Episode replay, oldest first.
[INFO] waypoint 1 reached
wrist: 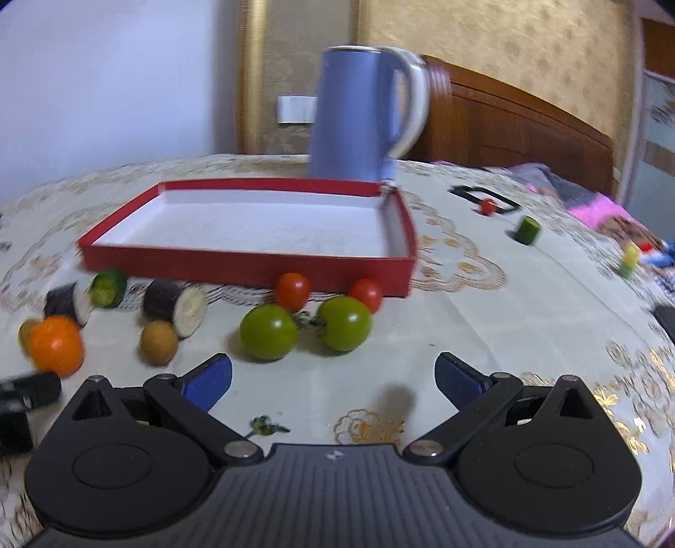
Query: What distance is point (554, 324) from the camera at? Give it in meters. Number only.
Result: 0.224
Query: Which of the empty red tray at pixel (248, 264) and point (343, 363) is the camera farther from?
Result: empty red tray at pixel (248, 264)
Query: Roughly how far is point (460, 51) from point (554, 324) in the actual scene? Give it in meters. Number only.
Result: 1.242
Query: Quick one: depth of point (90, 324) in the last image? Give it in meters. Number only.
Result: 0.191
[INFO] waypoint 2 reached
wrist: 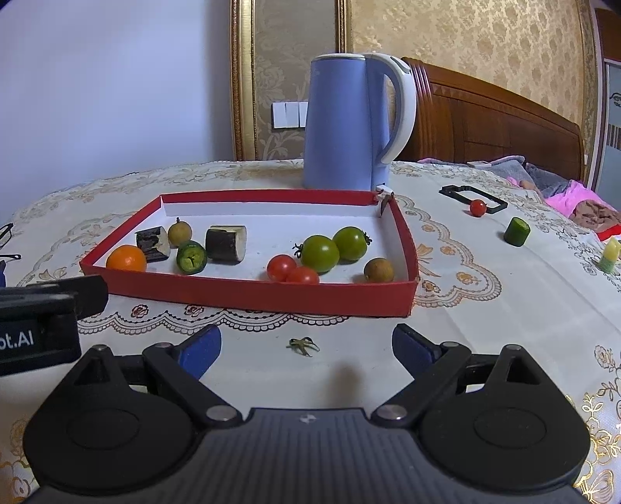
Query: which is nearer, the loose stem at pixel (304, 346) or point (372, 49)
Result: loose stem at pixel (304, 346)
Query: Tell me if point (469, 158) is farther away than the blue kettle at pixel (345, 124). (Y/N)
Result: Y
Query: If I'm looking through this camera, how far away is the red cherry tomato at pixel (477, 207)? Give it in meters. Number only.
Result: 0.391
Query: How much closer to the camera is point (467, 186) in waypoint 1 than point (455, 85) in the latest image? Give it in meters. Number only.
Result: 0.364
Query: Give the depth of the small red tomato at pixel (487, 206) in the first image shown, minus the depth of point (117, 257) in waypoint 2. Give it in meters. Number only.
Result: 0.192
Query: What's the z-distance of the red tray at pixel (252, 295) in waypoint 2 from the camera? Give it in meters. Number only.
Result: 0.213
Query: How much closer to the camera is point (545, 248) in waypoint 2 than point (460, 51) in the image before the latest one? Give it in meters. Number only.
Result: 0.628
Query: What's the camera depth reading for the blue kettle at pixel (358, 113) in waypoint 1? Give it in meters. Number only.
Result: 0.408
